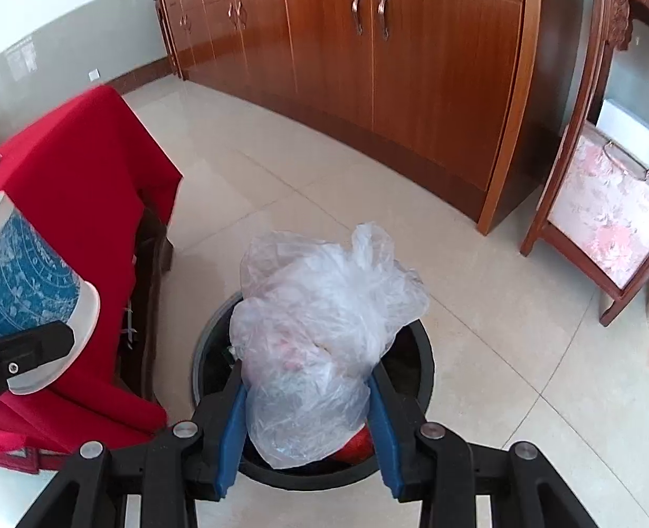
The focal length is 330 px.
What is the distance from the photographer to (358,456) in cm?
33.0

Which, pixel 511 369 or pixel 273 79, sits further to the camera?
pixel 273 79

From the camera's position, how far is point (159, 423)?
12.57 inches

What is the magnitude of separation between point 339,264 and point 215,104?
1.709 m

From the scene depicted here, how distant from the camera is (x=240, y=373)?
10.2 centimetres

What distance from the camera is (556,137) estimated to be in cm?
76.5

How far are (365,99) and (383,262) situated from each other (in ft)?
2.892

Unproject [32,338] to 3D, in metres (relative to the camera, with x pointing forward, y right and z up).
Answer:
(0.095, -0.127, -0.030)

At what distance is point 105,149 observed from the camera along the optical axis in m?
0.425

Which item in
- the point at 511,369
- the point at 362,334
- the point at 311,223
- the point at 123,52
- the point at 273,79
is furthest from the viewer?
the point at 123,52

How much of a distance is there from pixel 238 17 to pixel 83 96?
99.0cm

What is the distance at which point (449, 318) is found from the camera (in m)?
0.605

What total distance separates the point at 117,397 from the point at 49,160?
29.6cm

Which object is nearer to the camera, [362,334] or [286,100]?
[362,334]

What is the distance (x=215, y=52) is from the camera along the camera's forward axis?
4.561 ft

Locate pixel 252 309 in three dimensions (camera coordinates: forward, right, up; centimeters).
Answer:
(10.7, -2.4, -1.5)

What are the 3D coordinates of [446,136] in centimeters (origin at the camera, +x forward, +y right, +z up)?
(70.4, 29.7, 31.1)

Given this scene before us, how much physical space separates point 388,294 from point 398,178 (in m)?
0.873

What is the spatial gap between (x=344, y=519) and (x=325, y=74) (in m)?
1.120

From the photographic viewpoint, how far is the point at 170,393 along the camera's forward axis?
0.523m

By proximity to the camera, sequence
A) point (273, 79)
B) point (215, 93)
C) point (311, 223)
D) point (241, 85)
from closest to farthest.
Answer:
1. point (311, 223)
2. point (273, 79)
3. point (241, 85)
4. point (215, 93)

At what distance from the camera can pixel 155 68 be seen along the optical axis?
7.149 feet

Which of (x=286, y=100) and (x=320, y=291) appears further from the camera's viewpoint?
(x=286, y=100)
